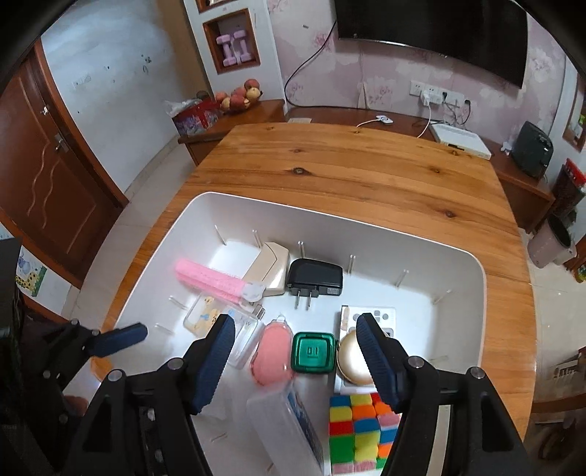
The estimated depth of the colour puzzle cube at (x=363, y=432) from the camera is 11.5 centimeters.
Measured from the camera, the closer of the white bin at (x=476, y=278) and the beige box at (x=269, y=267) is the white bin.
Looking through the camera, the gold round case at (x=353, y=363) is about 16.8 centimeters away.
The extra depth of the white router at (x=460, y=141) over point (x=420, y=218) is 49.7 centimeters.
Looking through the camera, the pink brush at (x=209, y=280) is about 22.4 centimeters away.
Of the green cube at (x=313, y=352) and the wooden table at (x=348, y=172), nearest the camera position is the green cube.
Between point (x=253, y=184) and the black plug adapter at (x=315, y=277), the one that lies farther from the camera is point (x=253, y=184).
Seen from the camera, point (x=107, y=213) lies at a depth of 143.1 centimeters.
